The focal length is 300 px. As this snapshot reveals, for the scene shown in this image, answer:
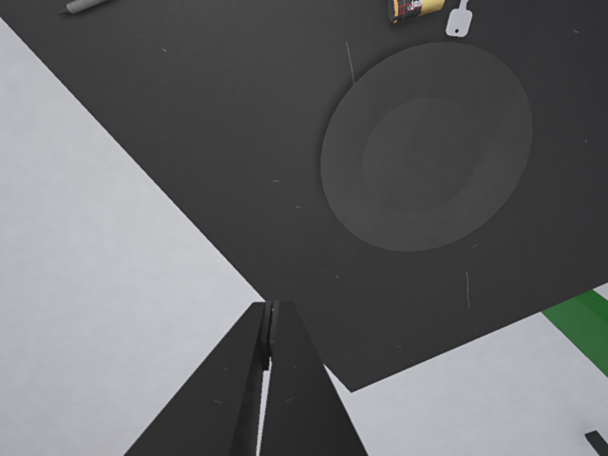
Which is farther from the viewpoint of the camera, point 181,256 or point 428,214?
point 181,256

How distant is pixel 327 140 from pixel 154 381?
7.223 ft

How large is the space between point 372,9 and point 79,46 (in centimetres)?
32.5

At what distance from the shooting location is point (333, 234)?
44.6 cm

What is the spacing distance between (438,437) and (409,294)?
8.090 feet

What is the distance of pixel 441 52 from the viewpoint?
1.086 ft

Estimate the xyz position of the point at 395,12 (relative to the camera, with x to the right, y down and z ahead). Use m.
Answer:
(0.092, -0.217, 0.307)

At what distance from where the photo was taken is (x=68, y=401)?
2069 mm

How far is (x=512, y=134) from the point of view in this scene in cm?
37.2

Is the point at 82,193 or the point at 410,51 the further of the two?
the point at 82,193

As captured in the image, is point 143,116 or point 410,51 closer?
point 410,51

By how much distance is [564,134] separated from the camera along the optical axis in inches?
15.19

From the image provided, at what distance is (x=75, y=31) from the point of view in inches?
13.09

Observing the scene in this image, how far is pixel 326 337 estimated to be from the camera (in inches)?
21.17

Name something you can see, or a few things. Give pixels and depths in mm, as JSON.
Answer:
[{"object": "key", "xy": [459, 21], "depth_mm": 329}, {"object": "battery", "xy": [411, 9], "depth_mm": 306}, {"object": "plate", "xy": [427, 146], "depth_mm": 387}]

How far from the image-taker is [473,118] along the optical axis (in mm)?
372

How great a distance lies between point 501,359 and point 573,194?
1.947 meters

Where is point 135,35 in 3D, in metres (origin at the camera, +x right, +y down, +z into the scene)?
(-0.185, -0.211, 0.335)
